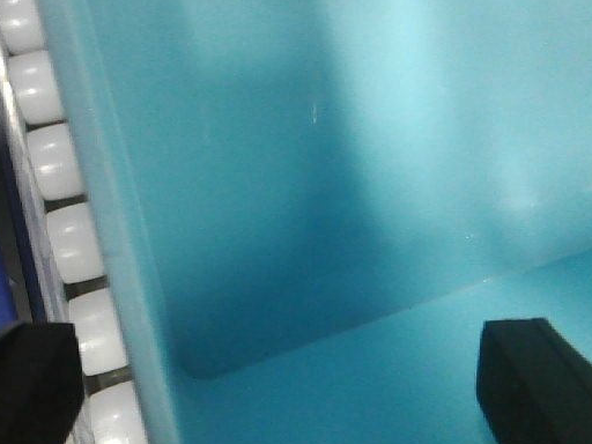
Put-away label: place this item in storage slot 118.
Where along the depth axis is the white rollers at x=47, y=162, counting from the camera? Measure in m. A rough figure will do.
0.20

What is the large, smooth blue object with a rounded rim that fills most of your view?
It looks like a plastic bin or tote, seen from close up.

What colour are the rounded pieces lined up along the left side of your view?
They are white.

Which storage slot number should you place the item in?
The item should go in storage slot 118.

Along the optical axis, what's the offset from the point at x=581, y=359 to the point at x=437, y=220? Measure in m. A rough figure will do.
0.13

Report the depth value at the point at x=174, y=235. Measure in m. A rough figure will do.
0.21

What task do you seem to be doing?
I seem to be handling or reaching into a container beside a row of rollers.

